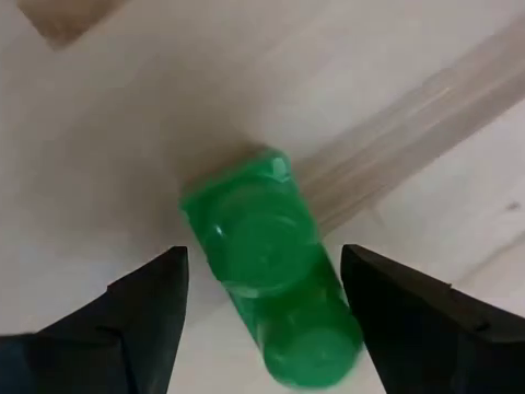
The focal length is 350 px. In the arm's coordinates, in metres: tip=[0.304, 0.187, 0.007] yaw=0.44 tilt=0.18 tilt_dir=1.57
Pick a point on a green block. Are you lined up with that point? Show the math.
Green block: at (270, 263)
Going straight down, the gripper lands at: (266, 257)
Error right in the image ≈ -0.002 m
Error up in the image ≈ 0.007 m
Image right, in the arm's axes = (cos(yaw), sin(yaw)) = (cos(0.44), sin(0.44)) = (0.905, 0.426)
Image up, in the arm's axes = (-sin(yaw), cos(yaw)) = (-0.426, 0.905)
Move = error right * image right + error up * image up = -0.002 * (0.905, 0.426) + 0.007 * (-0.426, 0.905) = (-0.005, 0.005) m
Goal = tip + move = (0.304, 0.187) + (-0.005, 0.005) = (0.299, 0.192) m
Distance to move = sqrt((-0.005)^2 + 0.005^2) = 0.007 m
Lined up (within 0.02 m)? 0.007 < 0.02, so yes
